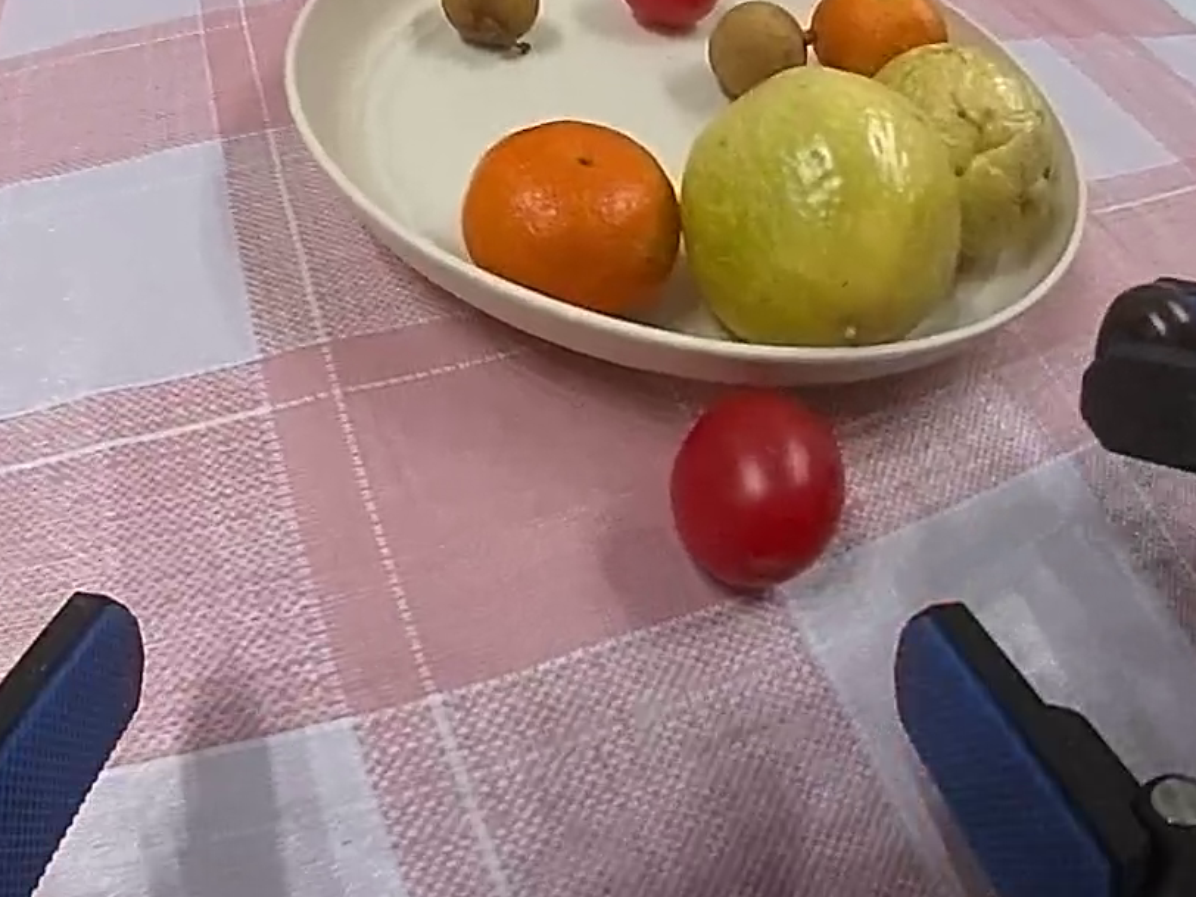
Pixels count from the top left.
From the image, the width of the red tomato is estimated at 3 cm.
